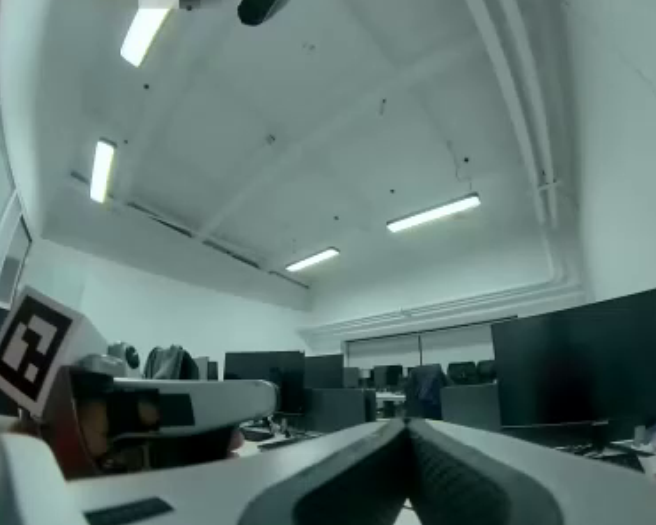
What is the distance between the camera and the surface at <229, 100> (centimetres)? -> 261.0 cm
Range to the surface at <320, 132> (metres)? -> 2.759 m
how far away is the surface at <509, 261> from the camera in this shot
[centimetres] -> 322.1 cm
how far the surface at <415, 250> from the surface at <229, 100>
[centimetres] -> 350.3 cm
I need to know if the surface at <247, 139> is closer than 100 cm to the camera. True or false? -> False
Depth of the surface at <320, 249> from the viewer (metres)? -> 5.215 m
